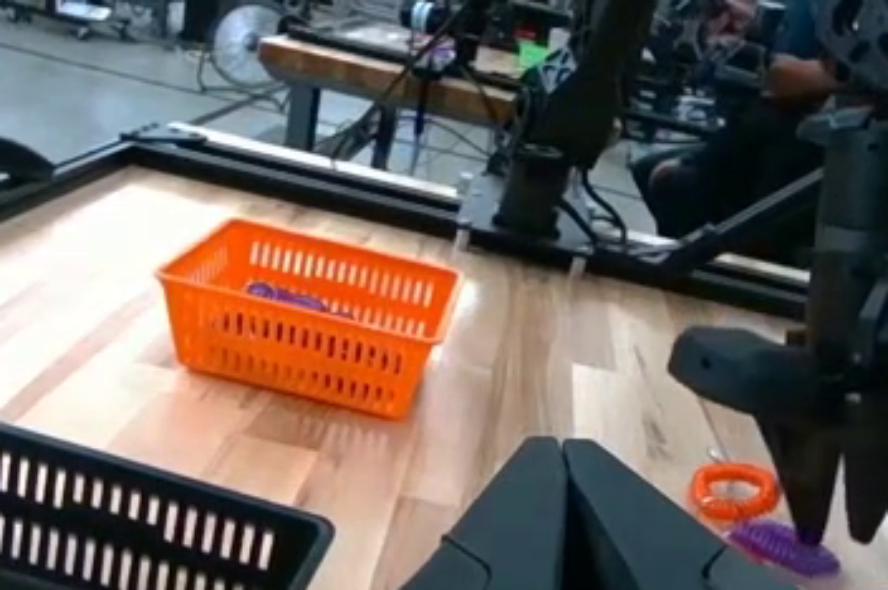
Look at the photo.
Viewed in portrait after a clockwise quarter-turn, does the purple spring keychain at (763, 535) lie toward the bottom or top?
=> bottom
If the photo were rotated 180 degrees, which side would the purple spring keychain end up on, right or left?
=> left
